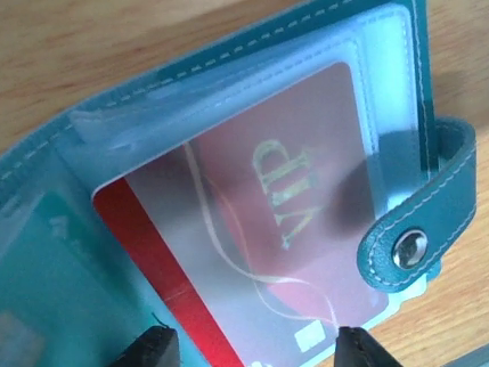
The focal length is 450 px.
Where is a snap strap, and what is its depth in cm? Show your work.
Position in the image: (428, 219)
Opposite edges: (379, 290), (475, 136)
Size in the image = √((475 - 379)² + (290 - 136)²) = 181 px
Physical size ≈ 4.3 cm
Distance from the camera = focal length · physical size / size in the image = 450 · 4.3 / 181 = 10.7 cm
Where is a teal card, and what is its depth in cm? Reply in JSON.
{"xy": [7, 339], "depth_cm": 6.4}
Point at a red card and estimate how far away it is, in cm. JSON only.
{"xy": [269, 208], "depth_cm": 9.4}
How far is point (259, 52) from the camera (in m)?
0.086
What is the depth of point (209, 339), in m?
0.109
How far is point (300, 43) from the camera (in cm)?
8.4
